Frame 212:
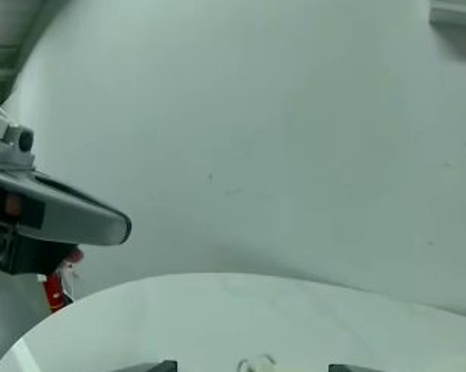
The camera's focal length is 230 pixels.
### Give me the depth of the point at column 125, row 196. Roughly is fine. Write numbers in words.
Eighty-four centimetres

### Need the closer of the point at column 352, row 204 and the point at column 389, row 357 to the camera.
The point at column 389, row 357

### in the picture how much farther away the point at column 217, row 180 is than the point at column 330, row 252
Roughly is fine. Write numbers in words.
Sixteen centimetres

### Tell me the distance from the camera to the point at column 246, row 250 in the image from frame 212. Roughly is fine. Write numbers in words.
Fifty-five centimetres

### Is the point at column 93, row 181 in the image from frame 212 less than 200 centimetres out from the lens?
Yes

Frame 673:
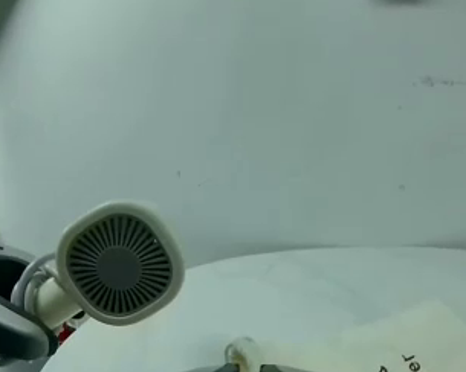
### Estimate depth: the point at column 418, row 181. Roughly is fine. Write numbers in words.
Thirty-six centimetres

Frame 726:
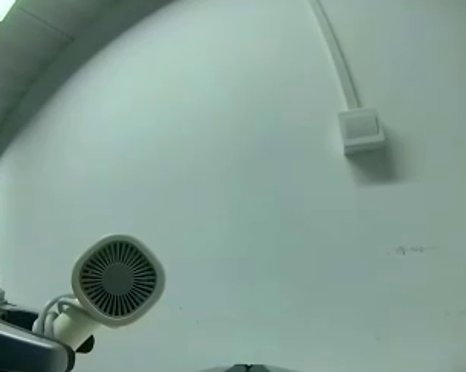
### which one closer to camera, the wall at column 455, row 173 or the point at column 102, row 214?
The wall at column 455, row 173

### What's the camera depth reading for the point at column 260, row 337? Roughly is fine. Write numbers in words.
Forty-six centimetres

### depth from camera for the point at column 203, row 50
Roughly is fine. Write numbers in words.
Seventy-five centimetres

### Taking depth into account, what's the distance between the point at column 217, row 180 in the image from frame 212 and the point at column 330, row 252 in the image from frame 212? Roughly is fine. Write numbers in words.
Thirty-two centimetres

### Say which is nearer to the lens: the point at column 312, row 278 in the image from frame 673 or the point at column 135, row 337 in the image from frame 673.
The point at column 135, row 337 in the image from frame 673

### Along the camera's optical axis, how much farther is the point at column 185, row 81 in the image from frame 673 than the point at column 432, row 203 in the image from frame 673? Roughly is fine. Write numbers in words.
Nineteen centimetres

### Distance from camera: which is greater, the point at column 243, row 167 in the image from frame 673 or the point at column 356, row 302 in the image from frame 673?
The point at column 243, row 167 in the image from frame 673

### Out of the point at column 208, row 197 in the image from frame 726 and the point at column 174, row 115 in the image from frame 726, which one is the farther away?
The point at column 174, row 115 in the image from frame 726

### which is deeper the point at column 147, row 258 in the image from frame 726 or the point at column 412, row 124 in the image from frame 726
The point at column 412, row 124 in the image from frame 726

